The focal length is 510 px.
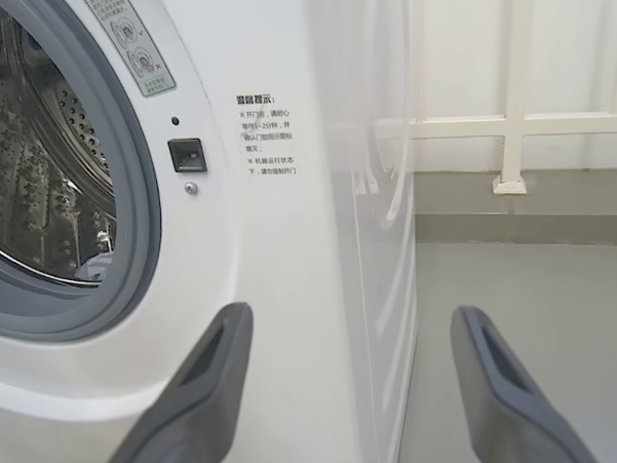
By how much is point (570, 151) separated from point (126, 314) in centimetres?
102.4

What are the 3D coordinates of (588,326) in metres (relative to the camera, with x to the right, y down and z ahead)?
(0.443, 0.151, 0.762)

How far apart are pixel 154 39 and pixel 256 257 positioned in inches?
5.48

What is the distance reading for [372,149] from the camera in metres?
0.375

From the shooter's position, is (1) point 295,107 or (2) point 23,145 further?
(2) point 23,145

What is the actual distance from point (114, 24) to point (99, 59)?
26 mm

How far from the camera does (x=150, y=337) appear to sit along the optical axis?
1.346 feet

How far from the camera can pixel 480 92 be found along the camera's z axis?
39.10 inches

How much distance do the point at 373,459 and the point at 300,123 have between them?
0.300 meters

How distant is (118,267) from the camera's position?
371 mm

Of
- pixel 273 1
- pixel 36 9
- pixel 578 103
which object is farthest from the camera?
pixel 578 103

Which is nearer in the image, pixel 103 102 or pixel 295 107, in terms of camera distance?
pixel 295 107

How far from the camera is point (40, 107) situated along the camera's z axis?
647 mm

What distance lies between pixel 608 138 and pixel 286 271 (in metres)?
1.011

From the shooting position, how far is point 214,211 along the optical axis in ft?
1.090

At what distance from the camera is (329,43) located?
26.6 cm

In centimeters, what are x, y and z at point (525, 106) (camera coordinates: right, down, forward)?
(42.6, -24.6, 96.0)

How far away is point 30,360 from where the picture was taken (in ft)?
1.537

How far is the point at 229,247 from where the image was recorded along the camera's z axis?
335mm

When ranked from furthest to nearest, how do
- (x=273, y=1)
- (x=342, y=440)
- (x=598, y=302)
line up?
(x=598, y=302) → (x=342, y=440) → (x=273, y=1)

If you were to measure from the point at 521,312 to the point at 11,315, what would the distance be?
723mm

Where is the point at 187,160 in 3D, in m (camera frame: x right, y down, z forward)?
(-0.075, -0.044, 0.320)

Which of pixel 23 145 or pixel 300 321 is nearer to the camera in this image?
pixel 300 321
